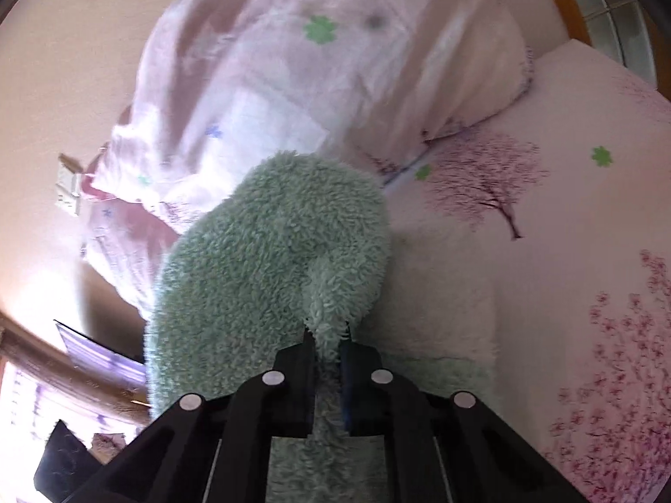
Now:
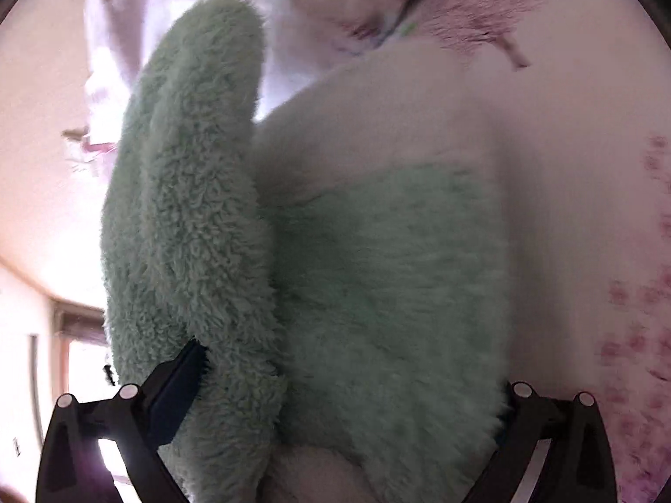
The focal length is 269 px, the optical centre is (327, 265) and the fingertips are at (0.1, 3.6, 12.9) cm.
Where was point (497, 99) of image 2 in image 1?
[493, 268]
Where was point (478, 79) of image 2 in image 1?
[480, 245]
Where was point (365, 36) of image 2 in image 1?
[388, 172]
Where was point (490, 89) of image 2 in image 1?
[490, 256]
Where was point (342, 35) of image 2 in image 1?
[373, 170]
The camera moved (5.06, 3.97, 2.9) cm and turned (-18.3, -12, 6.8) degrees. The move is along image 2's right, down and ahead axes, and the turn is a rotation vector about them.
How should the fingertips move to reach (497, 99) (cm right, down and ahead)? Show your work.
Match in image 1: (493, 268)
Lens distortion: too large to triangulate
Depth ≈ 10.9 cm
Right of the camera ≈ 9.8 cm
Down from the camera ≈ -9.5 cm
From the fingertips = (right, down, depth) - fingertips = (9.8, -9.5, 10.9) - (0.1, 3.6, 12.9) = (9.7, -13.1, -2.0) cm
Would closing now pinch that exact spot? no
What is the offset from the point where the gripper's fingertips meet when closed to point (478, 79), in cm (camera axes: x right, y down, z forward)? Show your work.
Match in image 1: (480, 245)
Lens distortion: too large to triangulate
Depth ≈ 11.9 cm
Right of the camera ≈ 9.5 cm
Down from the camera ≈ -11.7 cm
From the fingertips = (right, down, depth) - fingertips = (9.5, -11.7, 11.9) - (0.1, 3.6, 12.9) = (9.4, -15.3, -1.0) cm
Would closing now pinch that exact spot? no
